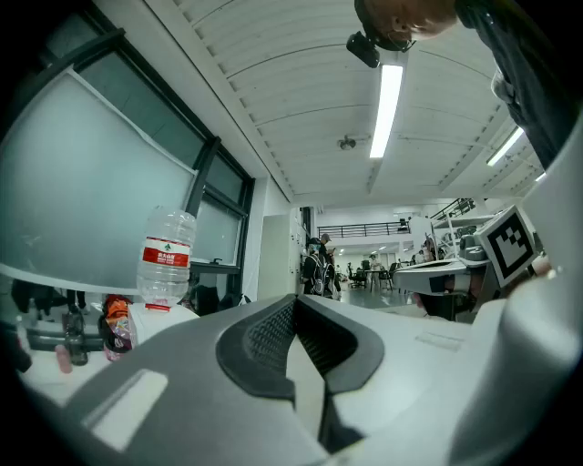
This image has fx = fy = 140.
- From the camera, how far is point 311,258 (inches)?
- About 71.1 in.
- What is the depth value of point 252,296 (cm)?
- It's roughly 154.4 cm from the lens.
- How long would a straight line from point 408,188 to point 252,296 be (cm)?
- About 370.4 cm, straight-line.
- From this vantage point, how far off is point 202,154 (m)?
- The depth is 1.287 m.
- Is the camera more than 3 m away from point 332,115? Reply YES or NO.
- NO
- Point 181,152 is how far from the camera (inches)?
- Somewhere near 41.4 in.
